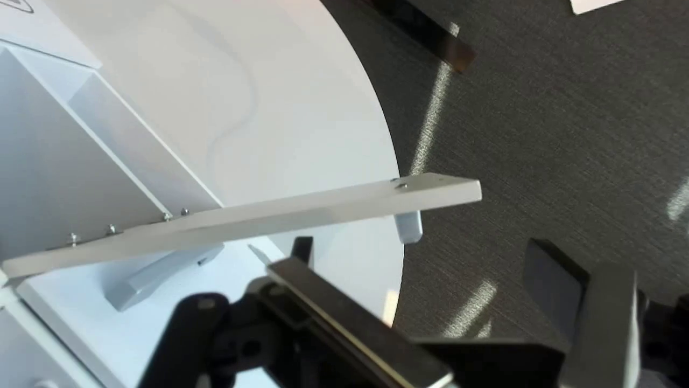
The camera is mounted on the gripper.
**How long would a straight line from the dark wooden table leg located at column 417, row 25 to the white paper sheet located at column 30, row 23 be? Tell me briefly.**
About 99 cm apart.

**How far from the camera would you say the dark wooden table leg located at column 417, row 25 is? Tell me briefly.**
That's 118 cm.

